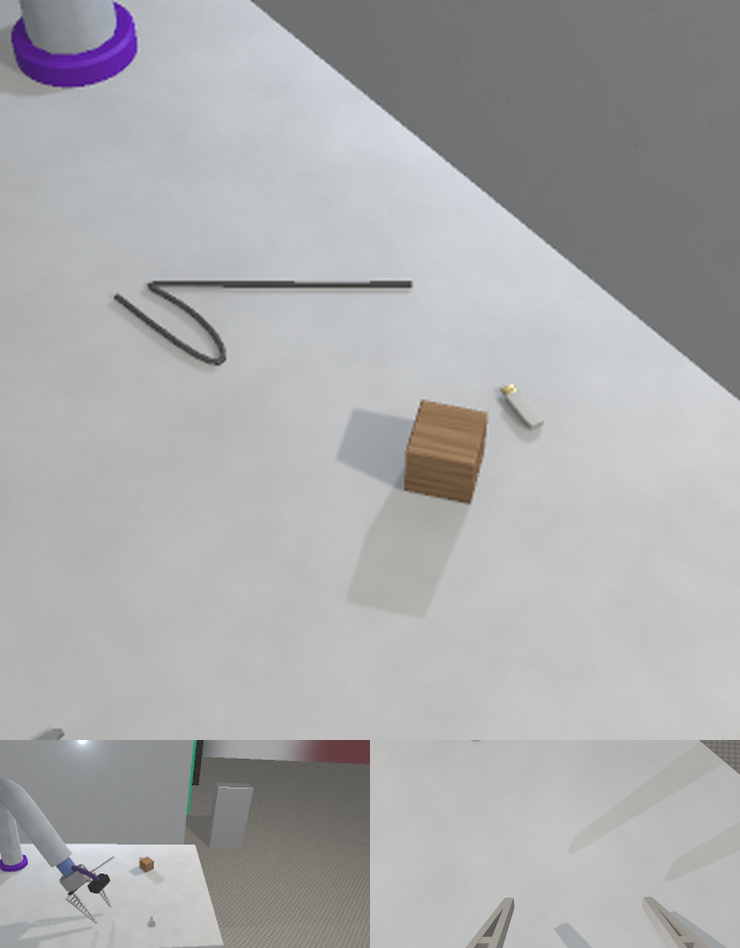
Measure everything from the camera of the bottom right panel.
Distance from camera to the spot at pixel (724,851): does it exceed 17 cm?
No
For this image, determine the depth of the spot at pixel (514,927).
Roughly 11.9 cm
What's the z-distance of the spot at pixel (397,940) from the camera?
Roughly 12.7 cm
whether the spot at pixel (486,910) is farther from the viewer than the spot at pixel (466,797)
No
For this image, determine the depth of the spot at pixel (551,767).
Roughly 14.3 cm
